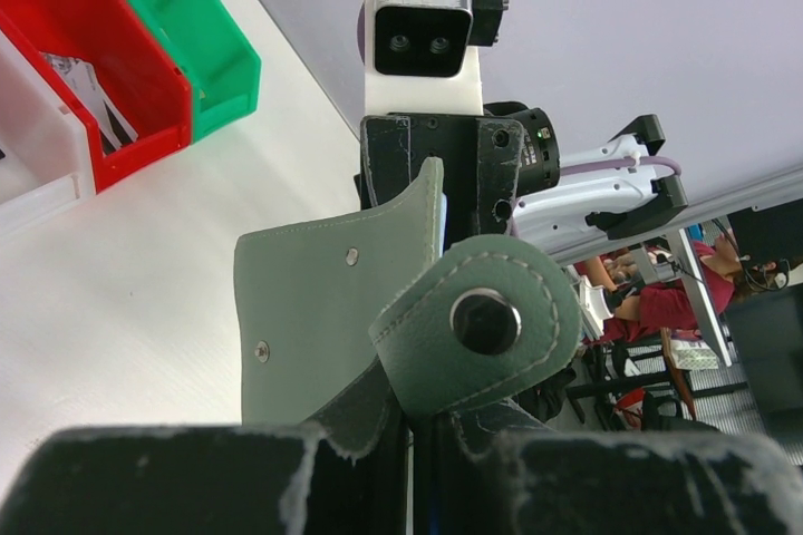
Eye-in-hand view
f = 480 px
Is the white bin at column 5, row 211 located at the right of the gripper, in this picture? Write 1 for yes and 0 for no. 0
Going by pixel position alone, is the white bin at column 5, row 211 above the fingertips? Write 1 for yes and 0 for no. 1
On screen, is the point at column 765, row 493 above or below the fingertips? below
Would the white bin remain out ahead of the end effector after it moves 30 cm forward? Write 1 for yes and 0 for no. 0
